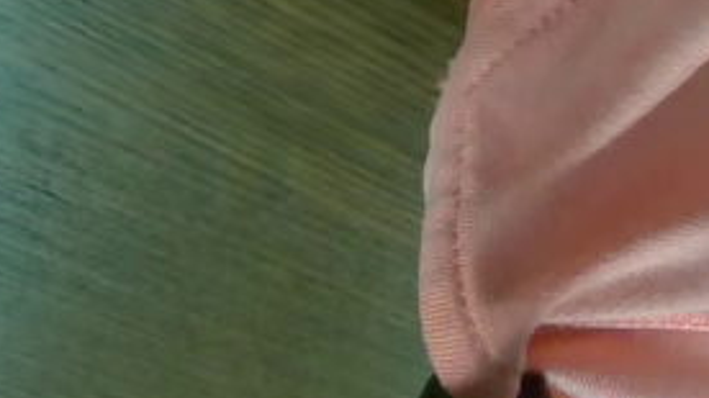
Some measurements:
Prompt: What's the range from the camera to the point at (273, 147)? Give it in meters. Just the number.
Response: 0.139

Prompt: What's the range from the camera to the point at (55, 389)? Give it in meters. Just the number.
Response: 0.177

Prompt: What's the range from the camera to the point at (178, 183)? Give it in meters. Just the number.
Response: 0.146

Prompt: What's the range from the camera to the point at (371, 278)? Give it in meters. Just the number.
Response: 0.151

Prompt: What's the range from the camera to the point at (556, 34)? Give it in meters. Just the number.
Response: 0.096

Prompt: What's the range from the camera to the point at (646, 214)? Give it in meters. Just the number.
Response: 0.110

